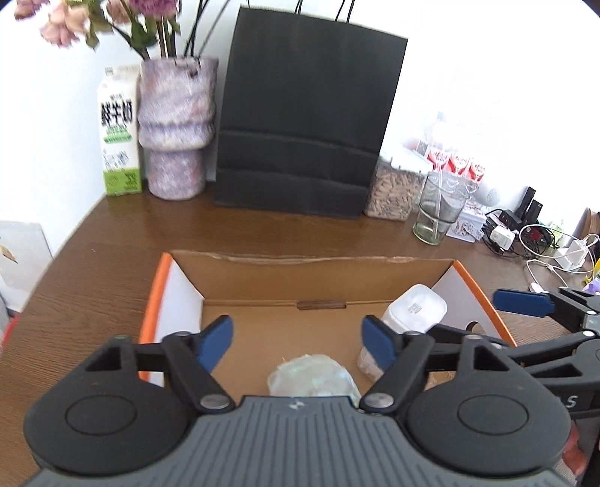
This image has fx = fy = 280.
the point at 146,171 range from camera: 45.3 centimetres
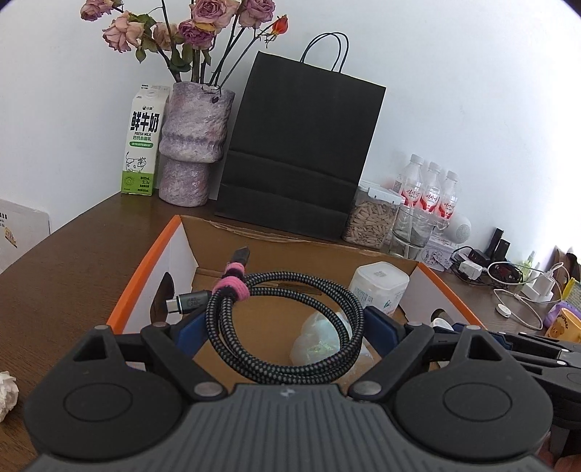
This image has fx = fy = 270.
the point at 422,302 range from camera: 32.2 centimetres
